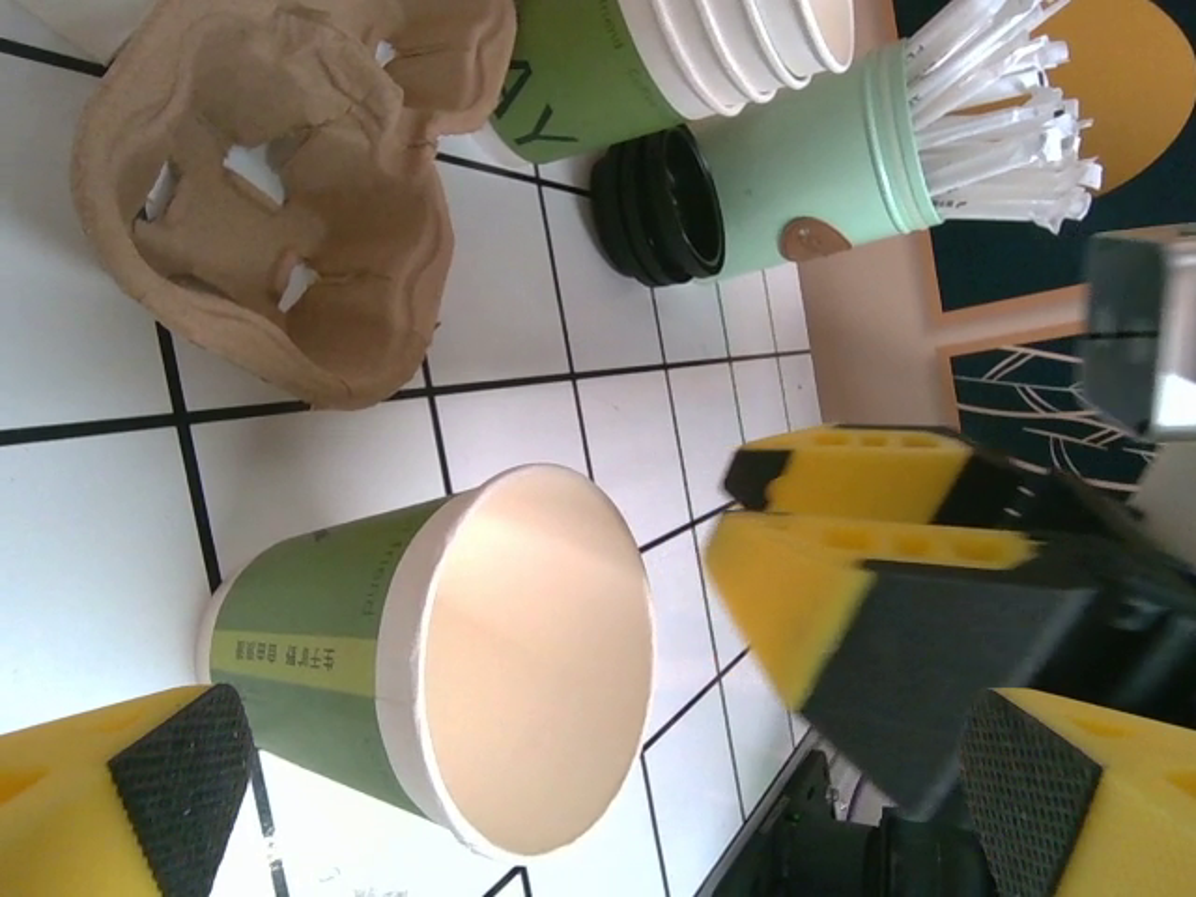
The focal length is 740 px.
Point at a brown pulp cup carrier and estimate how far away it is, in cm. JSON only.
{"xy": [281, 75], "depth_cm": 21.9}
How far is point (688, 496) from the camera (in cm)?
46.7
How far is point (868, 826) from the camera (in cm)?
48.2
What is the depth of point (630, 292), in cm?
43.5
